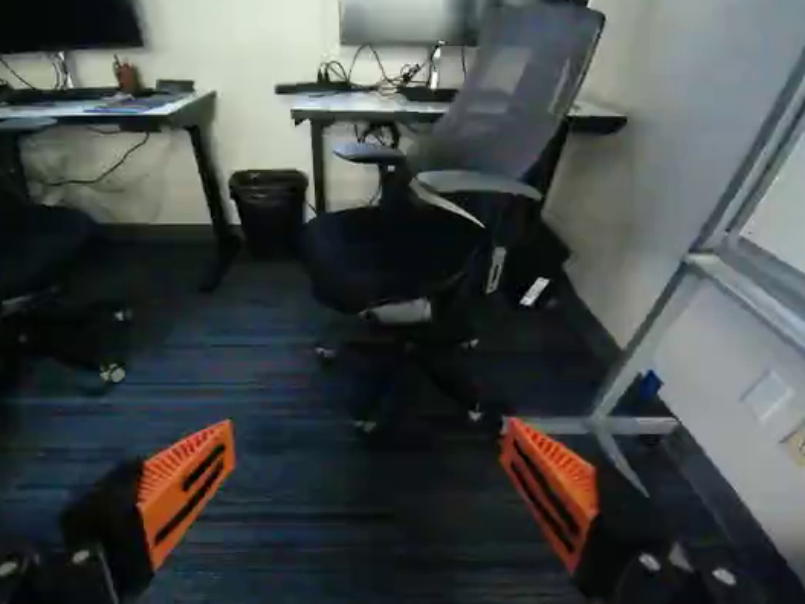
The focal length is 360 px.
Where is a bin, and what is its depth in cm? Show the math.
Position in the image: (269, 194)
Edges: (268, 170), (268, 257)
Apparent span = 257 − 170 = 87 px
Physical span ≈ 43.6 cm
Distance from the camera = focal length × physical span / apparent span = 360 × 43.6 / 87 = 180.4 cm
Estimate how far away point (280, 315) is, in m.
1.631
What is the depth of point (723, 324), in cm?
96.8
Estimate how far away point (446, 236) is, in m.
1.010
